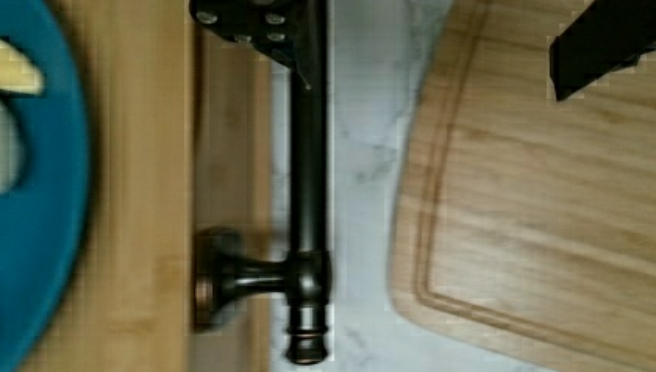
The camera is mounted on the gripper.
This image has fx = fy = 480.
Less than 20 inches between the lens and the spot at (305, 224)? Yep.
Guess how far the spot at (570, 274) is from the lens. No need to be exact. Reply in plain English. Measured from the camera, the spot at (570, 274) is 11 inches away.
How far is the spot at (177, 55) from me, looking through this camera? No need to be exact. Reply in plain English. From the lens, the spot at (177, 55) is about 9 inches away.
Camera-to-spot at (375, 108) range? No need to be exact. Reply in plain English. The spot at (375, 108) is at a depth of 13 inches.
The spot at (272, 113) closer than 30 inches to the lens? Yep.
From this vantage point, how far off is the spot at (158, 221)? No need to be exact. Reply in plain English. The spot at (158, 221) lies at roughly 8 inches from the camera.
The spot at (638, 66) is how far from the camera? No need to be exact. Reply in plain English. The distance from the camera to the spot at (638, 66) is 11 inches.
